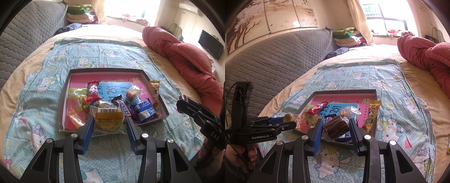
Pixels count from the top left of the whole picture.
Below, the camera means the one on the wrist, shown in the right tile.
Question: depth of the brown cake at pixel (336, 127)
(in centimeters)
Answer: 10.2 centimeters

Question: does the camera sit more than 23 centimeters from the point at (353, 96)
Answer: yes

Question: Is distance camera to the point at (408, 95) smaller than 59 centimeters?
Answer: yes

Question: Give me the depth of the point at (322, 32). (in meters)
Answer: 1.244 meters

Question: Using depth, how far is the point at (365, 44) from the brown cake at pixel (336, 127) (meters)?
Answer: 2.025 meters

